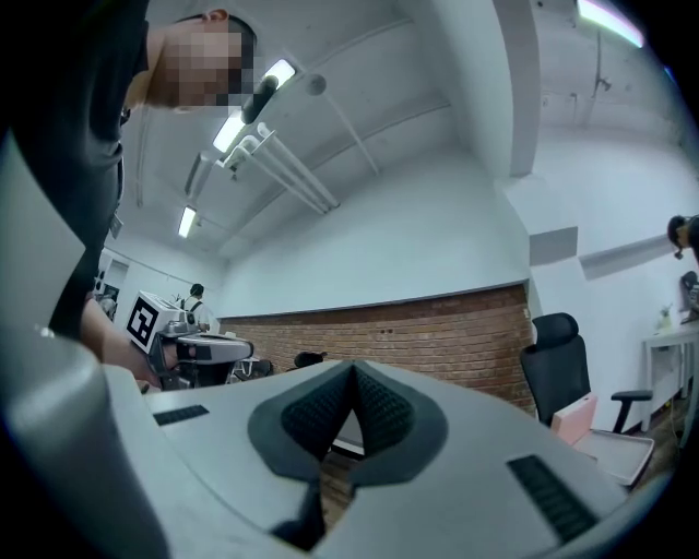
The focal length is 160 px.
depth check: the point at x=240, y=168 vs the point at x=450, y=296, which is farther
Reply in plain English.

The point at x=240, y=168 is farther.

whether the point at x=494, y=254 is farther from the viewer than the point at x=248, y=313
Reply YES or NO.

NO

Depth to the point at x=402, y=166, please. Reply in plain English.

Close to 1.714 m.

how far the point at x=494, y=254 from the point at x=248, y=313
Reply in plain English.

About 3.205 m, straight-line.

